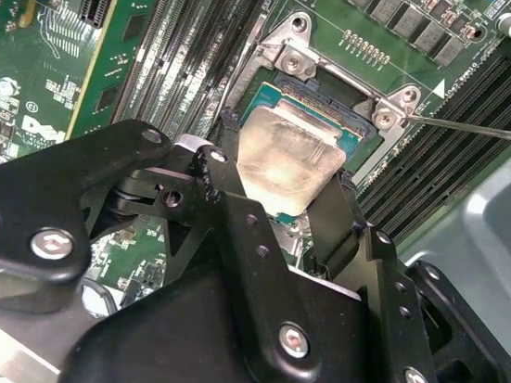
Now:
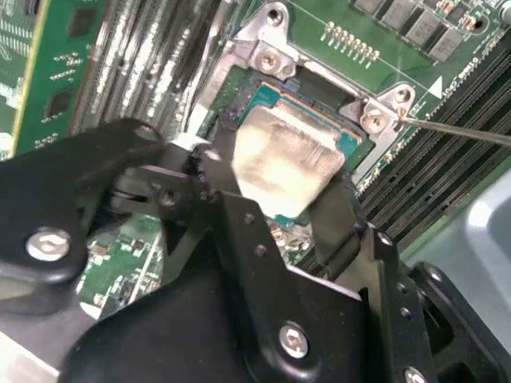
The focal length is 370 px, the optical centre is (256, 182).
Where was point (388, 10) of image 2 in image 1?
[399, 21]
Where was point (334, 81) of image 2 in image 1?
[349, 81]
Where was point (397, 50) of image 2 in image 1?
[405, 55]
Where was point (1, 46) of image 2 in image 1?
[54, 47]
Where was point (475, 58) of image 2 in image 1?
[474, 63]
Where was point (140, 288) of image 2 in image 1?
[163, 272]
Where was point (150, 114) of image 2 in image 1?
[182, 109]
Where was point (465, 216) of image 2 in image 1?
[463, 206]
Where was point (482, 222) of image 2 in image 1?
[479, 211]
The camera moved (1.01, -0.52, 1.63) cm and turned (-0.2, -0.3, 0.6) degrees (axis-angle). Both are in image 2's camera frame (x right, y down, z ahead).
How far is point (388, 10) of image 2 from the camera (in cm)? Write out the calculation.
In image 1: (399, 21)
Lens distortion: small
With the camera's turn undone = (399, 21) rotated by (0.2, 0.3, -0.6) degrees = (400, 18)
Parallax in x = 400 - 388 = 12 px
Pixels from centre = 400 - 256 = 144 px
Depth = (focal length * move right - pixels from centre * move ahead) / parallax = (370 * 1.01 - 144 * 1.63) / 12 = (373.7 - 234.72) / 12 = 138.98 / 12 = 11.6 cm
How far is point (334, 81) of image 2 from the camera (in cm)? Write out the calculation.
In image 1: (349, 81)
Lens distortion: small
With the camera's turn undone = (349, 81) rotated by (0.2, 0.3, -0.6) degrees = (350, 78)
Parallax in x = 350 - 334 = 16 px
Pixels from centre = 350 - 256 = 94 px
Depth = (focal length * move right - pixels from centre * move ahead) / parallax = (370 * 1.01 - 94 * 1.63) / 16 = (373.7 - 153.22) / 16 = 220.48 / 16 = 13.8 cm
